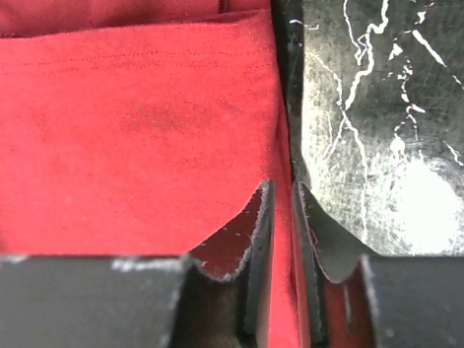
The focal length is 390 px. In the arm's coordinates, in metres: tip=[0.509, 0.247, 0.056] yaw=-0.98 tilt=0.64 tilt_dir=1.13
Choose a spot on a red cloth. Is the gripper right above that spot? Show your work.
Red cloth: pixel (123, 136)
Going straight down, the gripper lands at: (315, 149)
Error right in the image ≈ -0.105 m
Error up in the image ≈ -0.001 m
Image right, in the arm's axes = (cos(yaw), sin(yaw)) = (cos(-0.98), sin(-0.98)) = (0.557, -0.830)
Image up, in the arm's axes = (-sin(yaw), cos(yaw)) = (0.830, 0.557)
Move = error right * image right + error up * image up = -0.105 * (0.557, -0.830) + (-0.001) * (0.830, 0.557) = (-0.059, 0.087) m
Goal = tip + move = (0.509, 0.247) + (-0.059, 0.087) = (0.450, 0.334) m
Distance to move = sqrt((-0.059)^2 + 0.087^2) = 0.105 m
Lined up (within 0.02 m)? 0.105 >= 0.02, so no
